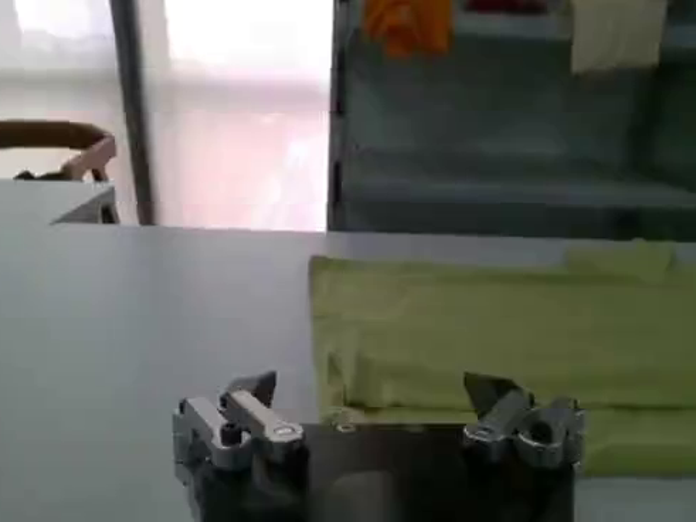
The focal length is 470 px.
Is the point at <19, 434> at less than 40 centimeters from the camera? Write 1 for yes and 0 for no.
1
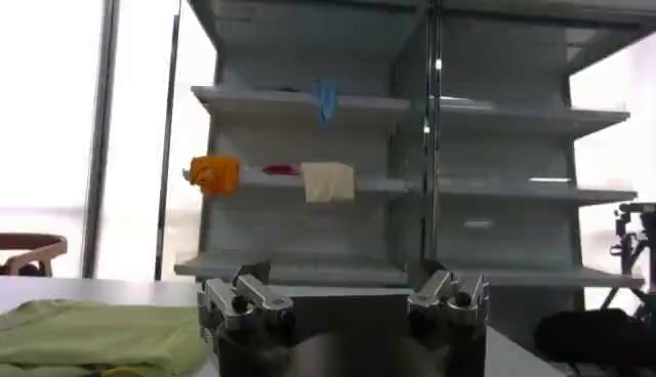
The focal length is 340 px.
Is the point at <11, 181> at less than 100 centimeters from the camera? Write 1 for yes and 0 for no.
0
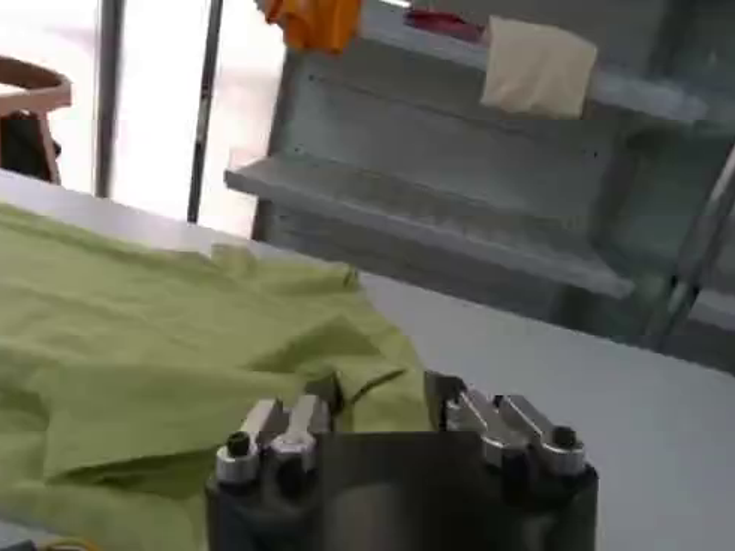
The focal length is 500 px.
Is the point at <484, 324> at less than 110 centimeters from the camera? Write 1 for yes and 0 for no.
1
